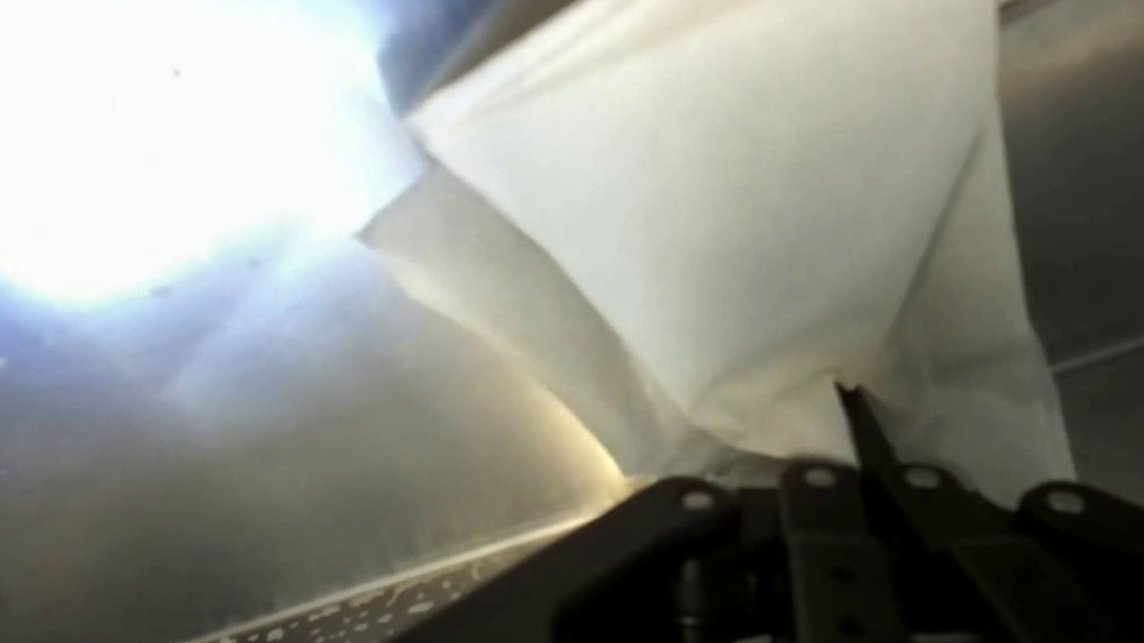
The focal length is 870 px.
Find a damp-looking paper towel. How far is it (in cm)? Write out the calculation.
Position in the image: (704, 219)
Edge pixels: (387, 210), (1011, 210)
Apparent span = 1011 − 387 = 624 px
Real span ≈ 9.6 cm
Distance from the camera = focal length × real span / apparent span = 870 × 9.6 / 624 = 13.4 cm
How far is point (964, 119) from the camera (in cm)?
12.6
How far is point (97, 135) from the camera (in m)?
0.11
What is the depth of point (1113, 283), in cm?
16.3
